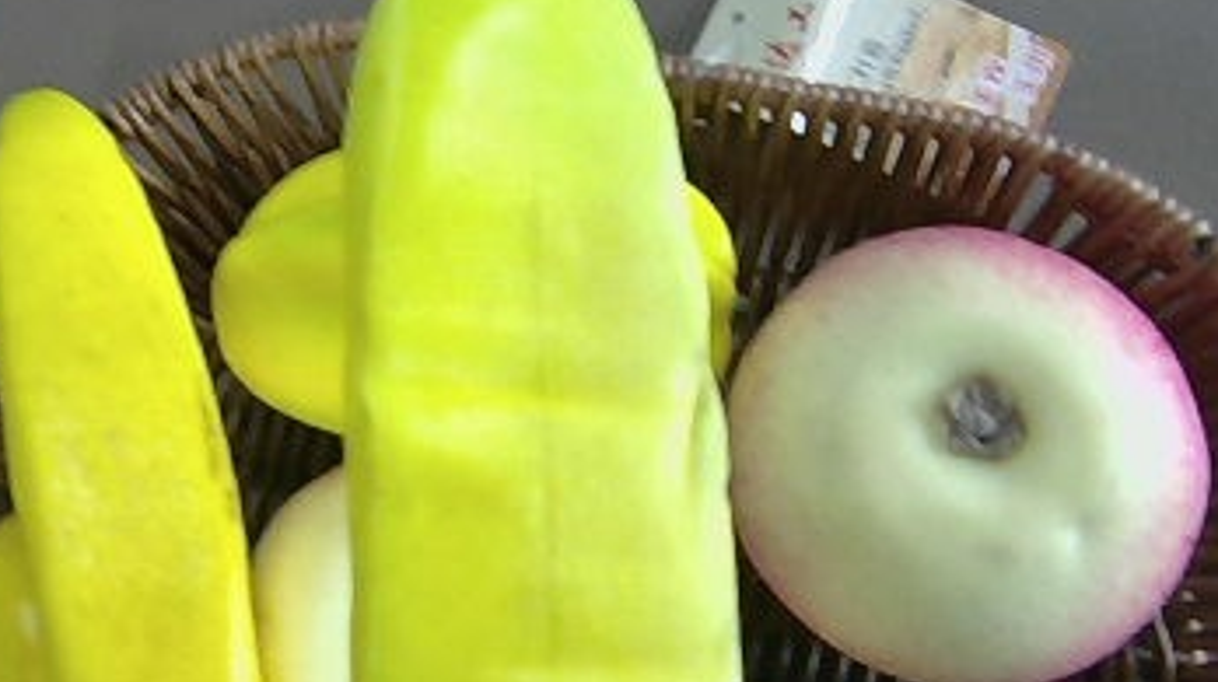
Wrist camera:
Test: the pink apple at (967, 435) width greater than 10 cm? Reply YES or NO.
NO.
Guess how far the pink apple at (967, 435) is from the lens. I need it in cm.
Roughly 26.5 cm from the viewpoint.
